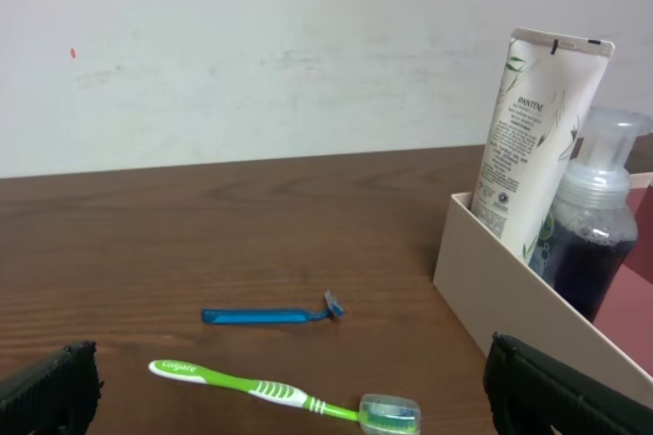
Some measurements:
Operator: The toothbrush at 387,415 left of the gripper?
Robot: No.
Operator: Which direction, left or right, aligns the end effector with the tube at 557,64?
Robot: Right.
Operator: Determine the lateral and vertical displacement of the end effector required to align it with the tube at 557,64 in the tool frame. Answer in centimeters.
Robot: Right by 16.1 cm, up by 4.8 cm.
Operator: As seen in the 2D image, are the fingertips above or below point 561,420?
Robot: Above.
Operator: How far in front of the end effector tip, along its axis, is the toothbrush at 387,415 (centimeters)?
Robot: About 9.8 cm.
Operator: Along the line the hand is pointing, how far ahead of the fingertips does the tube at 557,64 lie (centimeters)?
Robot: About 18.0 cm.
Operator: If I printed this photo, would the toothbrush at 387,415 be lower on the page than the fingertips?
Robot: Yes.
